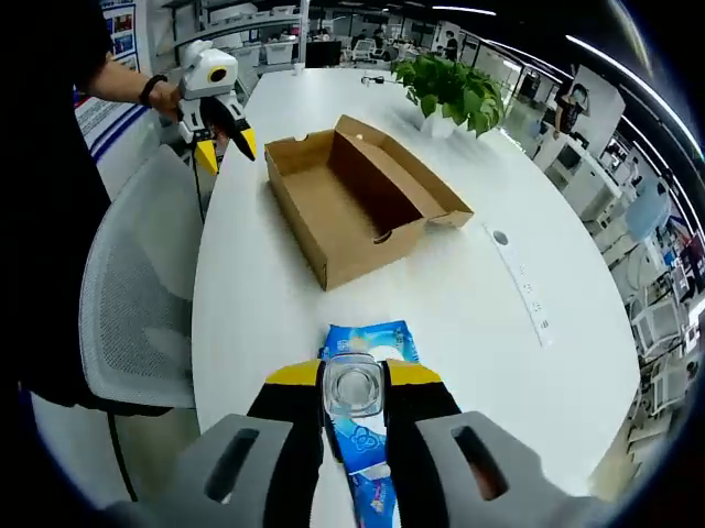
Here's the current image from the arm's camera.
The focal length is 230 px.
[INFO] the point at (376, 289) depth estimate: 34.2 cm.
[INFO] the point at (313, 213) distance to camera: 40.7 cm.
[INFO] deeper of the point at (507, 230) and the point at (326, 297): The point at (507, 230).
